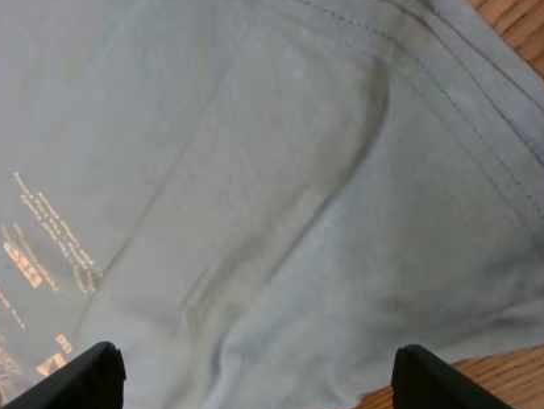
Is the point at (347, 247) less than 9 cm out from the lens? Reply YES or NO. NO
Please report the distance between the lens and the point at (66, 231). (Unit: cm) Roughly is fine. Around 28 cm.
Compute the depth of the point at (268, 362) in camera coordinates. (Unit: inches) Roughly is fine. I'd say 9 in.
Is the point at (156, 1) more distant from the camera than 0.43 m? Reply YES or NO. NO
